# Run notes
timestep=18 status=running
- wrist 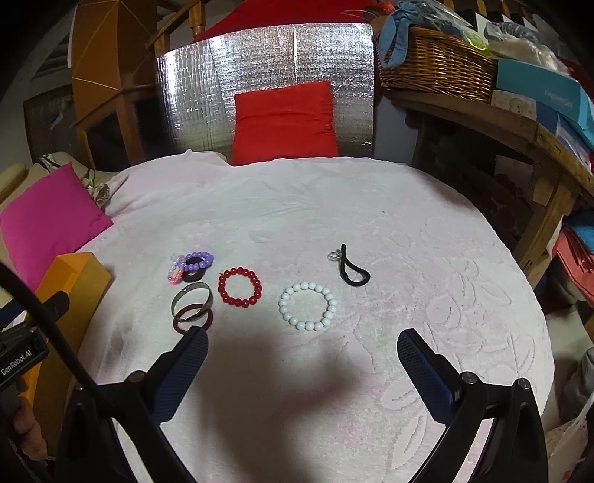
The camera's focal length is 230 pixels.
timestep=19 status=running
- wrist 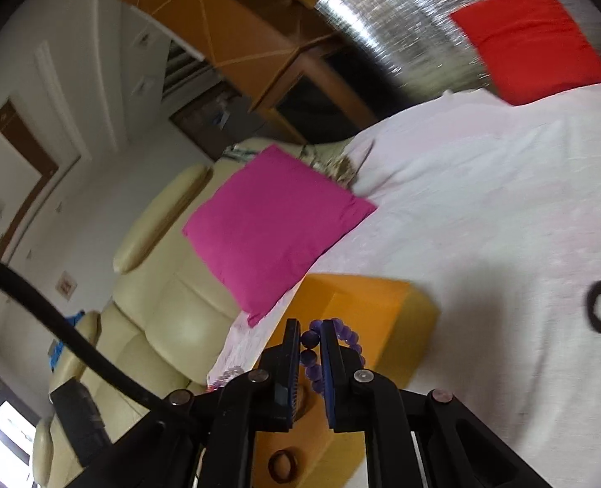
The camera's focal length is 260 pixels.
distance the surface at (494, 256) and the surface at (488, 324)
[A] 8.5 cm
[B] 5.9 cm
A
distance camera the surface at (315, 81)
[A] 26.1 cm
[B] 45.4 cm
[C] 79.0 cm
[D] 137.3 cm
C
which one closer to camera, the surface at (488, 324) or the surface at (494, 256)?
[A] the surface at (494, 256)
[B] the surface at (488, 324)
B
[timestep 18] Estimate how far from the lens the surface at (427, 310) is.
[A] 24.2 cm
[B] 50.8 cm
A
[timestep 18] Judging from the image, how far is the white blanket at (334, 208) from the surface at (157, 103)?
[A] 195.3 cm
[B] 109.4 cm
B
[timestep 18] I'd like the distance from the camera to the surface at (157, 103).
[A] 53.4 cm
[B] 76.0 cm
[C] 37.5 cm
B
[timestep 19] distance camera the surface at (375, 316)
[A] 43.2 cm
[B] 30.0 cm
B
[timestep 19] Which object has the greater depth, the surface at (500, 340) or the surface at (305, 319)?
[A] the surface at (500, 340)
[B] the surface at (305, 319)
B
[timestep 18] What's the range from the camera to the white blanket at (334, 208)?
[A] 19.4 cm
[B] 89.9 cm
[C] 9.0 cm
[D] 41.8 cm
D
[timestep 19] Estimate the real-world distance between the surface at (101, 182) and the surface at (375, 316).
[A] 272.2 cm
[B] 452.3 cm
B
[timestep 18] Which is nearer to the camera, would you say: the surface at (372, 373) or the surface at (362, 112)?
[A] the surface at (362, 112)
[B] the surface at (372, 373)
B
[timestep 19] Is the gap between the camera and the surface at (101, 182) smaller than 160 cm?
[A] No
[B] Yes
A
